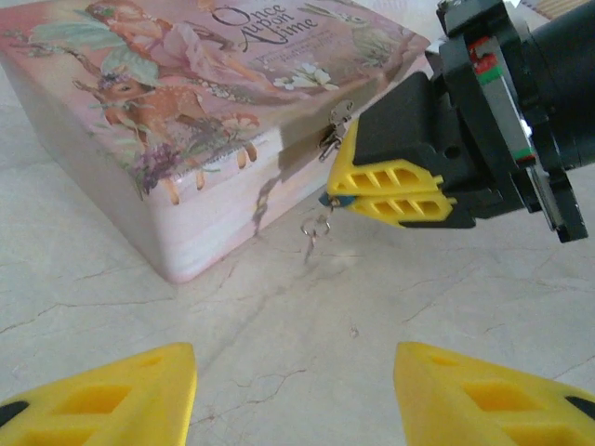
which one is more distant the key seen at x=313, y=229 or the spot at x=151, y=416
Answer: Looks like the key seen at x=313, y=229.
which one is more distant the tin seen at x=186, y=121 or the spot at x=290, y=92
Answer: Looks like the spot at x=290, y=92.
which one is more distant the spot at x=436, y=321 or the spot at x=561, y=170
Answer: Looks like the spot at x=436, y=321.
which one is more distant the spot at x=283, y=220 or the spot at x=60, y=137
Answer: Looks like the spot at x=283, y=220.
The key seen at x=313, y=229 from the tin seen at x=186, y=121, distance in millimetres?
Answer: Straight line: 114 millimeters.
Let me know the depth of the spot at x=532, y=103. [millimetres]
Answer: It's about 120 millimeters away.
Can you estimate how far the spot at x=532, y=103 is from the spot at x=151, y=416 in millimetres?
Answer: Approximately 141 millimeters.
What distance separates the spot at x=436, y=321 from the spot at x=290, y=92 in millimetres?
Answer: 161 millimeters or so.
